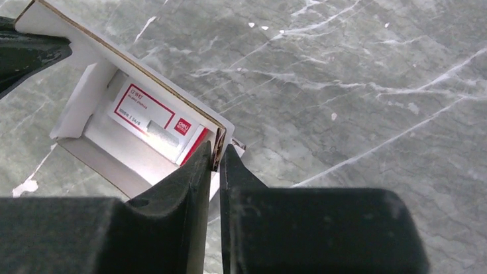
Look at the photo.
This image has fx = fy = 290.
1. For a person standing where the camera is and facing the same way, which hand, left or right, is nearer to the paper box at 134,126?
left
2. To slide the paper box at 134,126 to the horizontal centre of the photo, which way should it move, left or right?
right
